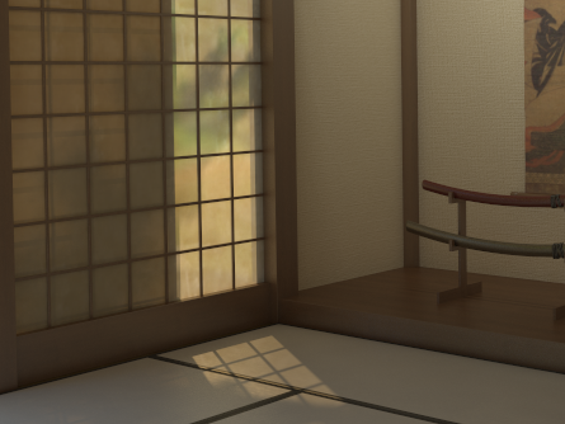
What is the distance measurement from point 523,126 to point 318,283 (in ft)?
5.19

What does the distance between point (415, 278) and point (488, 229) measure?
0.56m

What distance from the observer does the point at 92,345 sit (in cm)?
549

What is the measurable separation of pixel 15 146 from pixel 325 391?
5.84 ft

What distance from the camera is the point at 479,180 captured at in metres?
7.17

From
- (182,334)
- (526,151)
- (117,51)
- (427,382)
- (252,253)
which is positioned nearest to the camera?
(427,382)

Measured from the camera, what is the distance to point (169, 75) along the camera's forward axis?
229 inches

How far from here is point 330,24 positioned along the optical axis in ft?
22.3

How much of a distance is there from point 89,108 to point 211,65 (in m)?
0.88

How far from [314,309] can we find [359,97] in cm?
149

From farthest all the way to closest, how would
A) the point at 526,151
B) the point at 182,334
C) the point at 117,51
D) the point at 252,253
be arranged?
1. the point at 526,151
2. the point at 252,253
3. the point at 182,334
4. the point at 117,51

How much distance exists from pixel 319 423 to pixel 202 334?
162 cm

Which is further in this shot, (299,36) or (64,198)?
(299,36)

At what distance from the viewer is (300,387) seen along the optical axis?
509 cm

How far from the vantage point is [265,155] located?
6.40m

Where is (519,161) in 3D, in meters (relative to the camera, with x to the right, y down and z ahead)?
(1.45, -0.31, 6.97)

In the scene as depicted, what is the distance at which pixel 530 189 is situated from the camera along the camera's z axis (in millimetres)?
6924

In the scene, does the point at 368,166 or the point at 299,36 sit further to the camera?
the point at 368,166

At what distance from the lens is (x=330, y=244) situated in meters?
6.92

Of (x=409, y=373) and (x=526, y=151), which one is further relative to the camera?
(x=526, y=151)

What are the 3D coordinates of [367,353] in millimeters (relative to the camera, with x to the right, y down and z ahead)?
(421, 701, 5715)

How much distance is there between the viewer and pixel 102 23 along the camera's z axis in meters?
5.45

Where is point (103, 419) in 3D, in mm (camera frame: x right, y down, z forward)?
(-730, 841, 4634)
